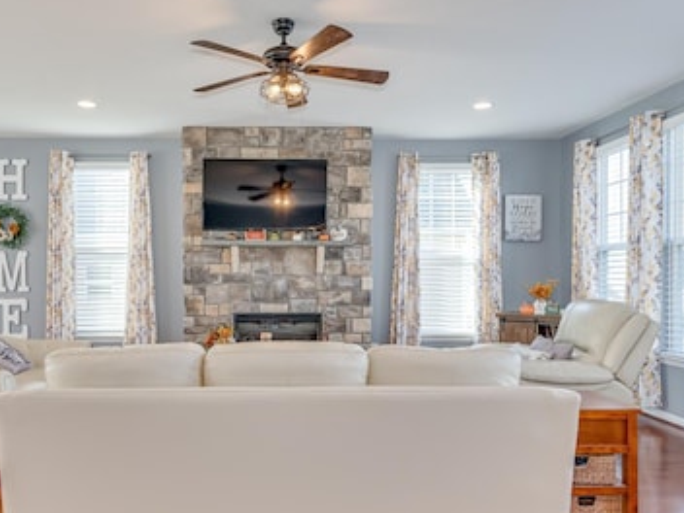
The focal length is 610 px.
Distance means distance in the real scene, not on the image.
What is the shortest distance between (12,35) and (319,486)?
3443 millimetres

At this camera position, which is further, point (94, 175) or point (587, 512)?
point (94, 175)

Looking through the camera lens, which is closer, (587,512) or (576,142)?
(587,512)

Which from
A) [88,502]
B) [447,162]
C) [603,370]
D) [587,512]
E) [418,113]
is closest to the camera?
[88,502]

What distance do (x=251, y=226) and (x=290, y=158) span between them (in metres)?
0.84

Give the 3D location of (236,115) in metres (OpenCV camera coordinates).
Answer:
(-1.07, -1.40, 6.11)

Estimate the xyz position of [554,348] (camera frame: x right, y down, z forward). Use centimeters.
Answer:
(167, 74, 506)

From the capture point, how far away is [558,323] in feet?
19.5

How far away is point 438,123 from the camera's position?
658cm

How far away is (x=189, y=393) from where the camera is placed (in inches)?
84.4

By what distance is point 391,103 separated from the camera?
227 inches

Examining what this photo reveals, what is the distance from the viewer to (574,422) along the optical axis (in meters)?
2.33

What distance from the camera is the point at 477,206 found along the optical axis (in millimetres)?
7282

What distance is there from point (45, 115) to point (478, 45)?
407 cm

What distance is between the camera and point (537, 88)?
17.8 ft

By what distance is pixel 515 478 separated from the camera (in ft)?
7.56

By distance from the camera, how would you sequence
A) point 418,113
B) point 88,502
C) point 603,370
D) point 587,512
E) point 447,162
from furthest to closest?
point 447,162 > point 418,113 > point 603,370 > point 587,512 > point 88,502

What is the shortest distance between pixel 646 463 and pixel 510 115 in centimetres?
350

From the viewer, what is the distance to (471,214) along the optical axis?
291 inches

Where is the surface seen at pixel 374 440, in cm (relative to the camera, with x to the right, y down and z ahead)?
(11, 66, 221)

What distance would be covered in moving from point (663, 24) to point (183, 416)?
383 centimetres

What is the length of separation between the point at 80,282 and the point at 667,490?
19.4 feet

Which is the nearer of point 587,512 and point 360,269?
point 587,512
